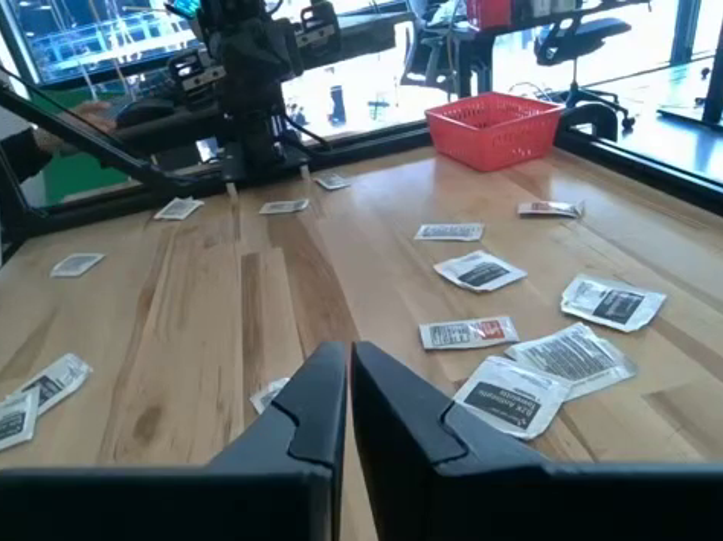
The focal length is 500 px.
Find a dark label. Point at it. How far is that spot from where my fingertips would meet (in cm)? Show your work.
Where the fingertips would meet: pixel (354, 359), depth ≈ 10.9 cm
Dark label: pixel (498, 401), depth ≈ 28.3 cm
Forward = object depth - fingertip depth = 28.3 - 10.9 = 17.4 cm
Right of the fingertips ≈ 9.9 cm
Down from the fingertips ≈ 5.4 cm
Total distance = √(forward² + right² + down²) = √(17.4² + 9.9² + 5.4²) = 20.7 cm
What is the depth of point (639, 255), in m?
0.382
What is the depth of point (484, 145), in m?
0.565
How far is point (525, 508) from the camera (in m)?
0.038
